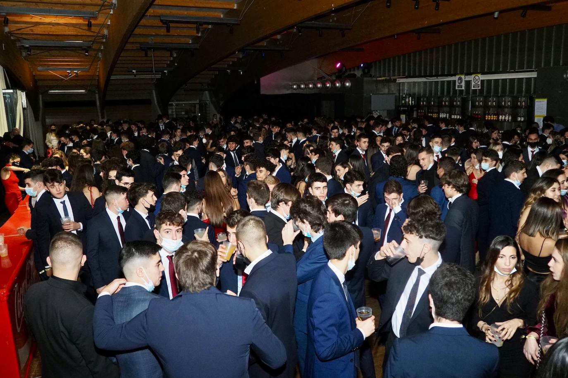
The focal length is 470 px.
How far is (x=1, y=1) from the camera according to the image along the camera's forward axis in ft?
34.2

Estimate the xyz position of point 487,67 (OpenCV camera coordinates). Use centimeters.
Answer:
(712, -423, 1641)

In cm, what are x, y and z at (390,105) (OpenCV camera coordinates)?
(436, -344, 1931)

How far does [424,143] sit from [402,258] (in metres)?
8.36

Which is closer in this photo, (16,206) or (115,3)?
(16,206)

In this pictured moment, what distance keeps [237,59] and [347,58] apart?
5.02m

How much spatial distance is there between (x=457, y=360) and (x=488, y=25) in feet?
49.3

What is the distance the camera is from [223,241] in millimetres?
3830

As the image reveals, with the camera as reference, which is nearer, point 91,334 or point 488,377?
point 488,377

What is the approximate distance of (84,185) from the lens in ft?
19.2

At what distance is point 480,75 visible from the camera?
15.5 m

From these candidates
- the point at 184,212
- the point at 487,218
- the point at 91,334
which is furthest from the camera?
the point at 487,218

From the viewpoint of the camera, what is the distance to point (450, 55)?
1767cm

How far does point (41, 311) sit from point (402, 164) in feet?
13.4

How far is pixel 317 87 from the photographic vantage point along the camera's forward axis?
66.7 ft

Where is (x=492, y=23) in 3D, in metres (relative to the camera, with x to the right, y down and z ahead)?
(6.48, -5.14, 14.58)

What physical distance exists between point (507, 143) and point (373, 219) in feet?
16.3

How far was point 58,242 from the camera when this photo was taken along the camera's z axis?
2887mm

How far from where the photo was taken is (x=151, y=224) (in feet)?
15.2

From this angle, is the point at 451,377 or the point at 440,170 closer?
the point at 451,377

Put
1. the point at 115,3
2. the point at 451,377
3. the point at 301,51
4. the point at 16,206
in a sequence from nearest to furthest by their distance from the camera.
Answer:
the point at 451,377
the point at 16,206
the point at 115,3
the point at 301,51

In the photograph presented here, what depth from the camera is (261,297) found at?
2.75 m

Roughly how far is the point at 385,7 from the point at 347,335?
38.1ft
